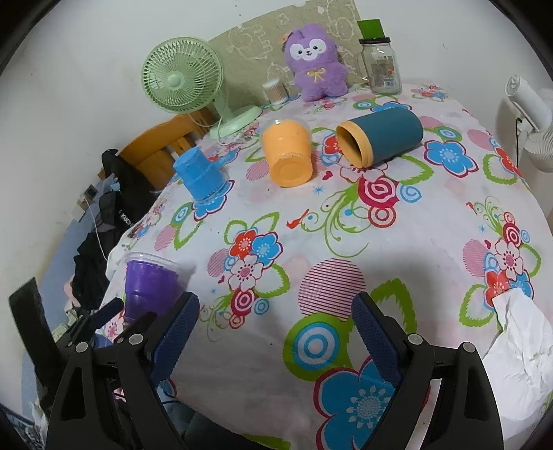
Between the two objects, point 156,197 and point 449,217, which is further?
point 156,197

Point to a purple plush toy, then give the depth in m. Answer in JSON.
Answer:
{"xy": [315, 64], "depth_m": 0.373}

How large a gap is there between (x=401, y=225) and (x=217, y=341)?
0.21 m

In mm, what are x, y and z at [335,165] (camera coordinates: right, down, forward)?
(80, -95, 266)

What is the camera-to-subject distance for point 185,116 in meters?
0.62

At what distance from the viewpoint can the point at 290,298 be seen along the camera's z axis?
184 millimetres

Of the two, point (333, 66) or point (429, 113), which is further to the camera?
point (333, 66)

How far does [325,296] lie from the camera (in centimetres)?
17.2

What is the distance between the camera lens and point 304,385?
133 millimetres

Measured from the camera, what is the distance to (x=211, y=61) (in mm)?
342

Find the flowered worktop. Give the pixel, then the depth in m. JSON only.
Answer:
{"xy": [414, 242], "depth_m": 0.163}

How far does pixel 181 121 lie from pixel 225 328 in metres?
0.74

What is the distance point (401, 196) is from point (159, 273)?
268 mm

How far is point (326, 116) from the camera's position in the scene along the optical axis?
0.37 m

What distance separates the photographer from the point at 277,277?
0.665 ft

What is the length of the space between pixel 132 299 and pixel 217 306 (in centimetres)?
9.3

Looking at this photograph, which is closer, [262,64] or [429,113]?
[429,113]

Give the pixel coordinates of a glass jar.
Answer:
[380,65]

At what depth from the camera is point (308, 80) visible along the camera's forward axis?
1.349 ft

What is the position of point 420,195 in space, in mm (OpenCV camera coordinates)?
(155, -44, 185)
